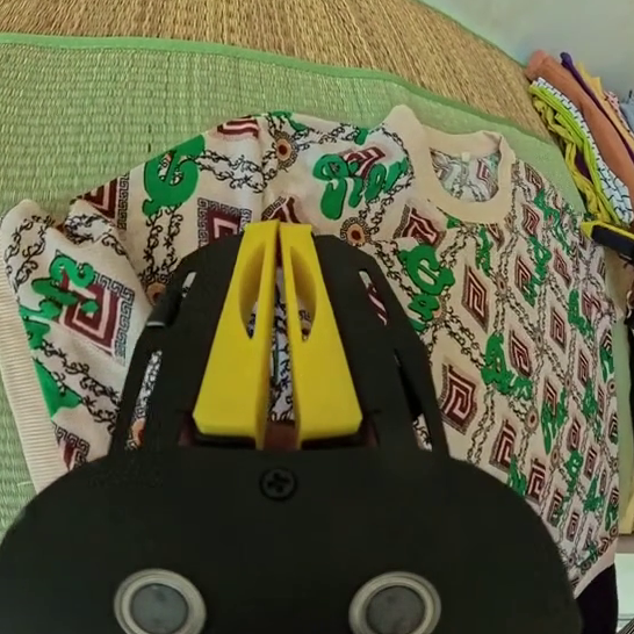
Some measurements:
The surface at (528, 256) to the surface at (144, 287), how far? Give it in cm.
Answer: about 40.8 centimeters
The surface at (354, 132) to the surface at (485, 408), how far? Give it in cm.
Answer: about 26.2 centimeters
The surface at (17, 149) to the surface at (99, 128), how far? Give it in cm.
Answer: about 5.8 centimeters
Depth check: which is nearer the camera, the surface at (99, 128) or the surface at (512, 468)?
Answer: the surface at (99, 128)
